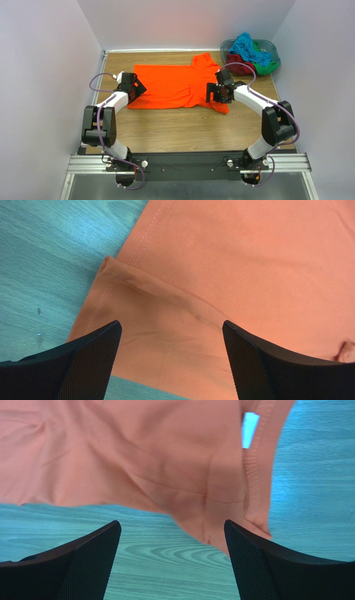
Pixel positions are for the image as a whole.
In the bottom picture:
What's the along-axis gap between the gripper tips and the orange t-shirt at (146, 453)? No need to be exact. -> about 7 centimeters
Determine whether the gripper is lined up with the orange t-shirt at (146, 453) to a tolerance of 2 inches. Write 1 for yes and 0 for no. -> 1
